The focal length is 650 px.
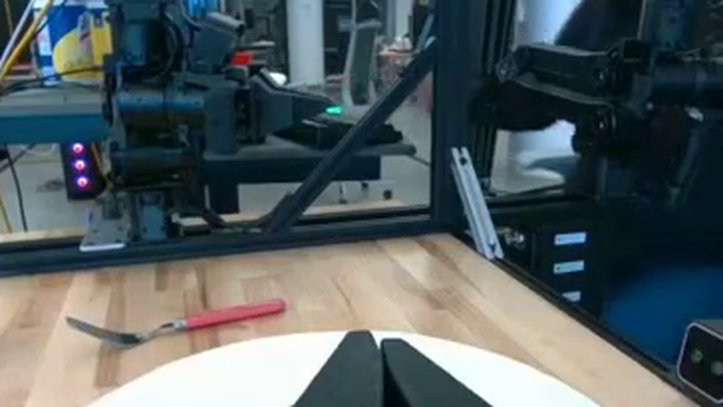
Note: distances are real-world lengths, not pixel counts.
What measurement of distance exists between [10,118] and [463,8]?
24.17 inches

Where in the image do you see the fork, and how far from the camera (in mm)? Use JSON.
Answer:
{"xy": [177, 324], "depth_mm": 445}

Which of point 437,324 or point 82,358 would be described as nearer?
point 82,358

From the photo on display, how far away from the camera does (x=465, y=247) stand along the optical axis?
0.599m

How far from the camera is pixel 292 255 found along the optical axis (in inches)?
22.66

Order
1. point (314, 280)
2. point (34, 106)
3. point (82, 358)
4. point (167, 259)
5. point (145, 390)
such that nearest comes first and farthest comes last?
point (145, 390)
point (82, 358)
point (314, 280)
point (167, 259)
point (34, 106)

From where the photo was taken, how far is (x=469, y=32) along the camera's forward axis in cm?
73.4

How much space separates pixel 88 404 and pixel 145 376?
36 mm

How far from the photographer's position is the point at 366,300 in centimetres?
48.9

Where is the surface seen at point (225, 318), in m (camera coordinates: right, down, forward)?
(-0.098, 0.083, 0.455)

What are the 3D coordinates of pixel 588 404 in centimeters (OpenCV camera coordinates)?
(12.6, 11.2, 35.6)

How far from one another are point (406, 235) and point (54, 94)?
65.1 centimetres

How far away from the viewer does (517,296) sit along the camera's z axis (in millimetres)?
497

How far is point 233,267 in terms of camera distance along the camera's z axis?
0.546 metres

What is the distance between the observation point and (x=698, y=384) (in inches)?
15.44

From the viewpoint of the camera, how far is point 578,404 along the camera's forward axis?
14.02 inches

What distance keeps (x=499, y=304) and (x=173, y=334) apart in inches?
9.43

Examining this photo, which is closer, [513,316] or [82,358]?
[82,358]
